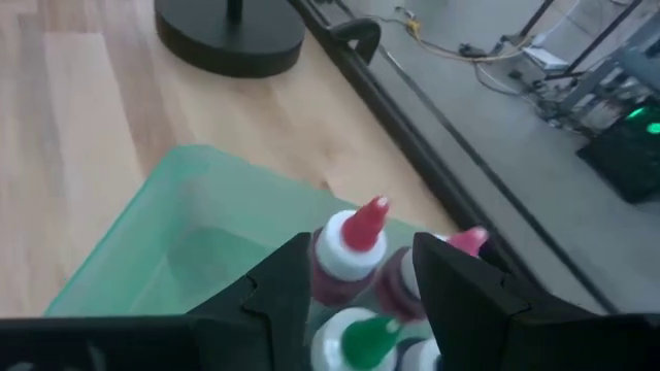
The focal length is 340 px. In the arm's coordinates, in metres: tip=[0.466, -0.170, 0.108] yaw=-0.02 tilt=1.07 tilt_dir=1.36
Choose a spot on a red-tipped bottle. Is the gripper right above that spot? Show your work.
Red-tipped bottle: pixel (345, 248)
Where the gripper would land: (318, 296)
Offset right in the image: about 0.004 m
Offset up in the image: about 0.012 m
Image right, in the arm's axes = (cos(yaw), sin(yaw)) = (cos(-0.02), sin(-0.02)) = (1.000, -0.020)
Image up, in the arm's axes = (-sin(yaw), cos(yaw)) = (0.020, 1.000)
Move = offset right * image right + offset up * image up = 0.004 * (1.000, -0.020) + 0.012 * (0.020, 1.000) = (0.004, 0.012) m
Goal = tip + move = (0.466, -0.170) + (0.004, 0.012) = (0.470, -0.158) m
Length of the move = sqrt(0.004^2 + 0.012^2) = 0.013 m
Lined up (within 0.02 m)? 0.013 < 0.02, so yes
